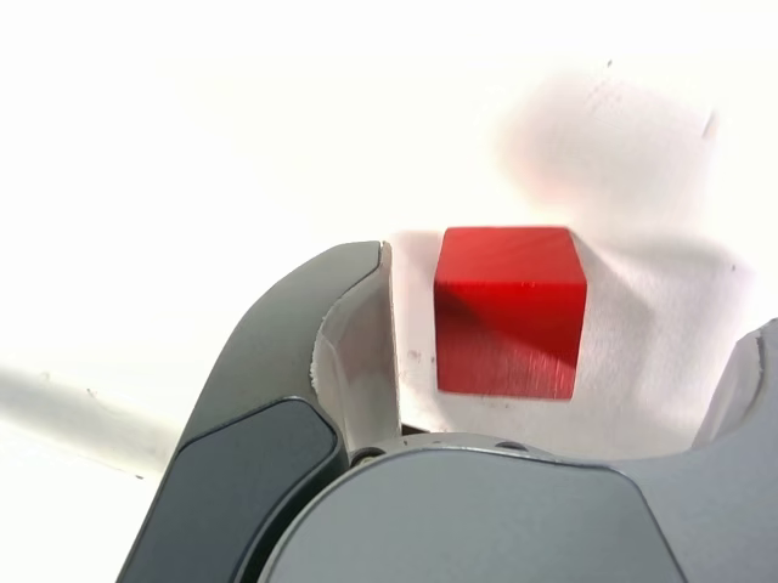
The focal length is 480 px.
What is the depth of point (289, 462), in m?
0.07
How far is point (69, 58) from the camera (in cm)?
16.1
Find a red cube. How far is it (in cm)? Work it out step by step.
Pixel: (509, 310)
Opposite edges: (434, 313), (584, 313)
Size in the image = 584 - 434 = 150 px
Actual size ≈ 3.6 cm
Distance = focal length · actual size / size in the image = 480 · 3.6 / 150 = 11.5 cm
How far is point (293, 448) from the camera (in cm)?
6.6
